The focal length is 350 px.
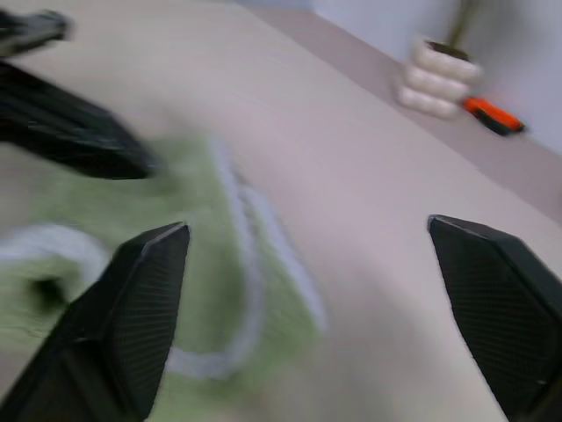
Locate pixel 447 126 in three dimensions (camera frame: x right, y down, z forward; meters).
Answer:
(0.217, -0.107, 0.436)

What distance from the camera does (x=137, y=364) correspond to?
0.066 metres

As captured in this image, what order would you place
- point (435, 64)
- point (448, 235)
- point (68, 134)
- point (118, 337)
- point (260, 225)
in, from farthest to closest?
1. point (435, 64)
2. point (260, 225)
3. point (68, 134)
4. point (448, 235)
5. point (118, 337)

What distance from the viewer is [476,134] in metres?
0.441

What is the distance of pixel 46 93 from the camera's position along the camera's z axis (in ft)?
0.490

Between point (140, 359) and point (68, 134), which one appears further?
point (68, 134)

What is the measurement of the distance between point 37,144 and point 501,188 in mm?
382

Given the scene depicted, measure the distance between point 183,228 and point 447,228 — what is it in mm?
74

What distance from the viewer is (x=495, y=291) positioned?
71 mm

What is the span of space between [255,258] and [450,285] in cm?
10.9

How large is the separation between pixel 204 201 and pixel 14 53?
114 millimetres

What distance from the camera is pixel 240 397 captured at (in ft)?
0.465

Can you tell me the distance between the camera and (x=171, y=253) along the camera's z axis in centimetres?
8.8

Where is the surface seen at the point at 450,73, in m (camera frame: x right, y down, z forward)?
(0.222, -0.175, 0.436)

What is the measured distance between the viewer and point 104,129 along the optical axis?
0.498ft

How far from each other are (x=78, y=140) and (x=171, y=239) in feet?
0.284

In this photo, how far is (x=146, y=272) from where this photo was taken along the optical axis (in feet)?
0.235

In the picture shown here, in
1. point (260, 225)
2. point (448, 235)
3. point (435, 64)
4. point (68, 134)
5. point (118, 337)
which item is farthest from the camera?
point (435, 64)

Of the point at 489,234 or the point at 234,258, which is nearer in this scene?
the point at 489,234

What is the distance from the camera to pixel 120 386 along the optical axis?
6.1cm

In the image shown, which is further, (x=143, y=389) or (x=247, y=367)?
(x=247, y=367)

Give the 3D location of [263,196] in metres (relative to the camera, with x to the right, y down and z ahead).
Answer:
(-0.009, -0.010, 0.237)
